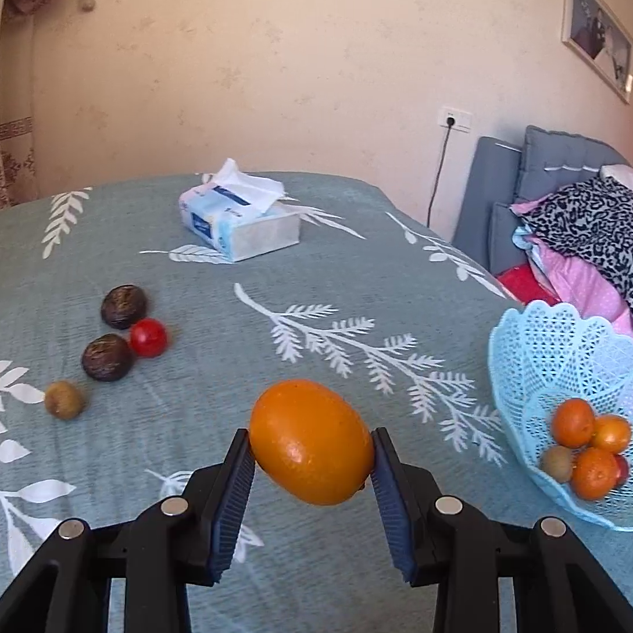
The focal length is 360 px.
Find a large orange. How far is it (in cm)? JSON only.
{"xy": [310, 441], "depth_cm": 10.1}
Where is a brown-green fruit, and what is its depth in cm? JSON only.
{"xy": [64, 399], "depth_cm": 18.8}
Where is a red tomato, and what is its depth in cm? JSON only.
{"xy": [148, 336], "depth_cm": 24.1}
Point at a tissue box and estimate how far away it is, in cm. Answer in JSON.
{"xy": [226, 221], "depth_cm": 33.8}
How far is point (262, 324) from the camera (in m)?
0.294
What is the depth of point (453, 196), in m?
1.441
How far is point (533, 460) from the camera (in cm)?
21.6
